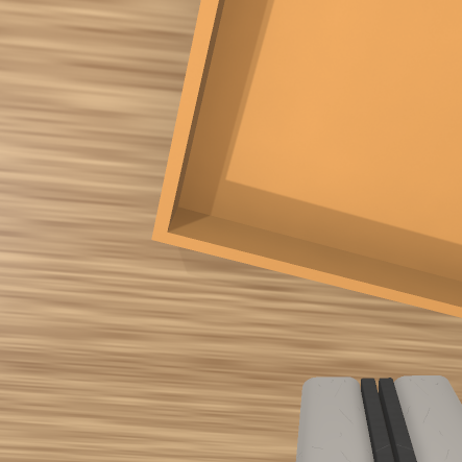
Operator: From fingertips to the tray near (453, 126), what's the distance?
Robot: 13.4 cm.
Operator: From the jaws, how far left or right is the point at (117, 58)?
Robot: Left: 7.9 cm.
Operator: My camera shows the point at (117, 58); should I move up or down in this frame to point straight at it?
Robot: Up.
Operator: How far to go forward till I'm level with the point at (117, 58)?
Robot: 11.9 cm.
